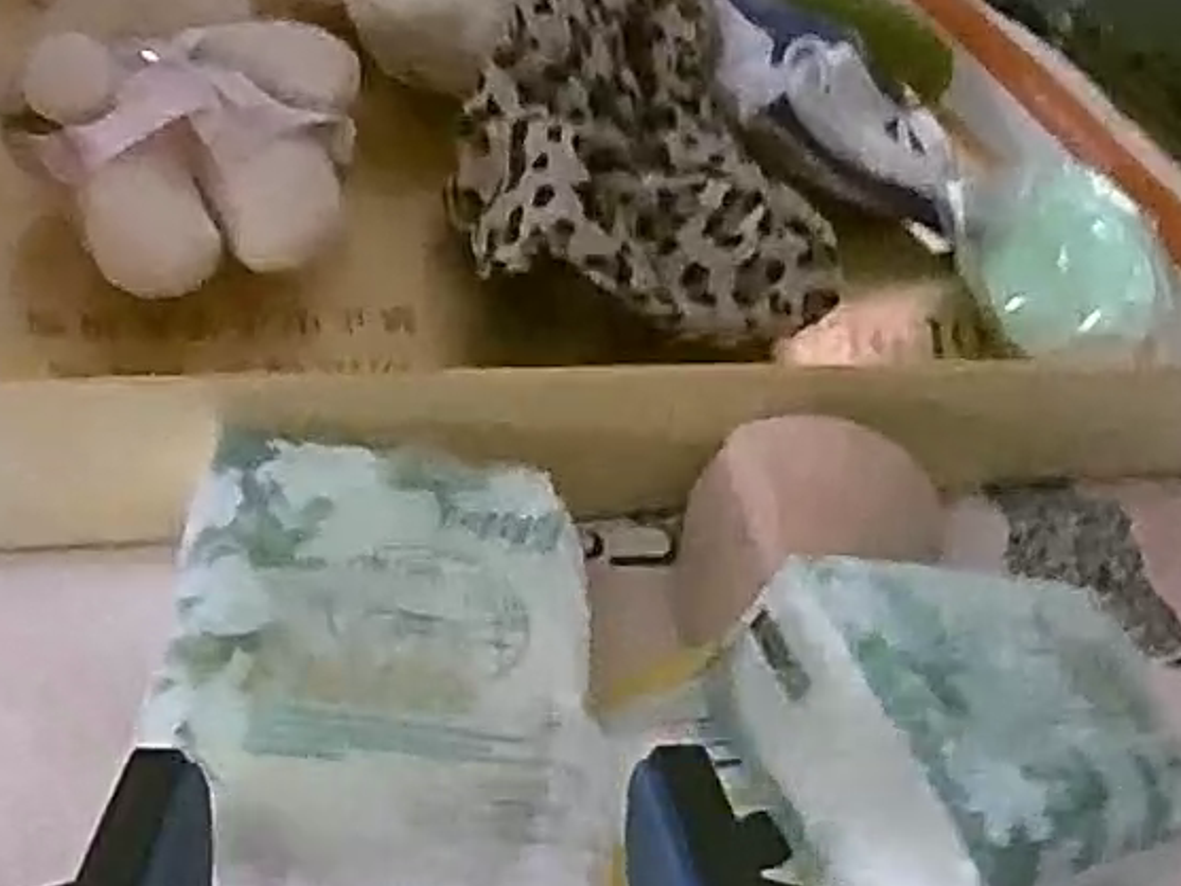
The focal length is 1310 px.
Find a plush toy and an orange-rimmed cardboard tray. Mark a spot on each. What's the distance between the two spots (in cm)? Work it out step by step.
Plush toy: pixel (202, 147), depth ≈ 23.2 cm
Orange-rimmed cardboard tray: pixel (47, 405), depth ≈ 17.7 cm
Gap in the image plane ≈ 5.0 cm
Depth gap = 23.2 − 17.7 = 5.5 cm
Straight-line distance = √(gap in the image plane² + depth gap²) = √(5.0² + 5.5²) = 7.4 cm
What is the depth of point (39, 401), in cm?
17.6
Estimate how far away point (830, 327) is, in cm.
27.3
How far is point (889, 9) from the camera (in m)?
0.326
